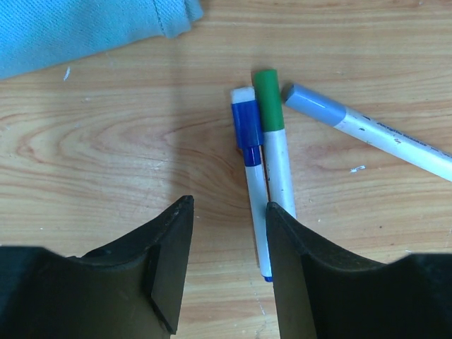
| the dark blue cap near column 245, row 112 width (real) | 1.3 centimeters |
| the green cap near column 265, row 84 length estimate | 3.0 centimeters |
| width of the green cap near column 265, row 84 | 1.1 centimeters |
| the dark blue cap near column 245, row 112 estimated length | 3.2 centimeters |
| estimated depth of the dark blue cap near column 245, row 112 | 13.7 centimeters |
